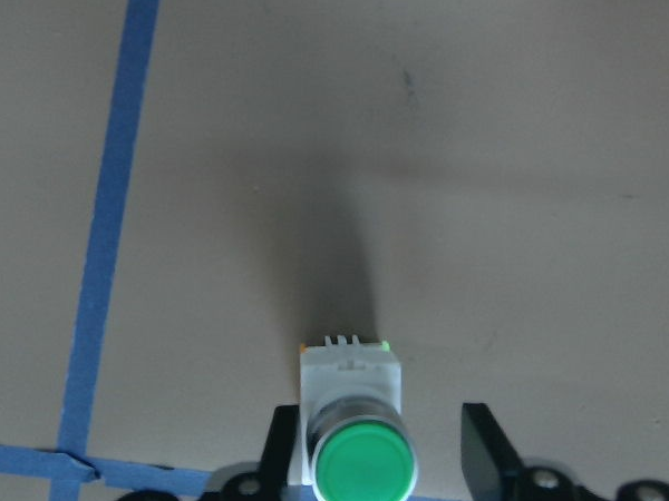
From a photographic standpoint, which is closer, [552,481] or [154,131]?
[552,481]

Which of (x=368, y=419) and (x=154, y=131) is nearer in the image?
(x=368, y=419)

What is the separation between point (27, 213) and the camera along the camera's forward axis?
6.81 inches

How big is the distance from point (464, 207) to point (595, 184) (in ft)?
0.169

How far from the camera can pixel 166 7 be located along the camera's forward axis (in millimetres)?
171

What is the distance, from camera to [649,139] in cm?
19.1

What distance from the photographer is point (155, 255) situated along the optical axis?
0.178 meters

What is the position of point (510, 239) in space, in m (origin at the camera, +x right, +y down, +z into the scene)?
(0.065, -0.004, 0.190)

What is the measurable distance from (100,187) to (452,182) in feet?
0.399

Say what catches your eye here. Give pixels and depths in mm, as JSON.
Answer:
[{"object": "button", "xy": [354, 426], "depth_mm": 132}]

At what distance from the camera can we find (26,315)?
0.578 feet

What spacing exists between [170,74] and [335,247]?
0.081m

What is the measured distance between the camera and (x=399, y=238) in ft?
0.609

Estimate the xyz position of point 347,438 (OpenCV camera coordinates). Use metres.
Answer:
(0.003, 0.048, 0.131)

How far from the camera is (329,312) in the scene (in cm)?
18.6

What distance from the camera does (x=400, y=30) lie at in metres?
0.179

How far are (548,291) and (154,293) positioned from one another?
143mm

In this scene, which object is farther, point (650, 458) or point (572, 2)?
point (650, 458)
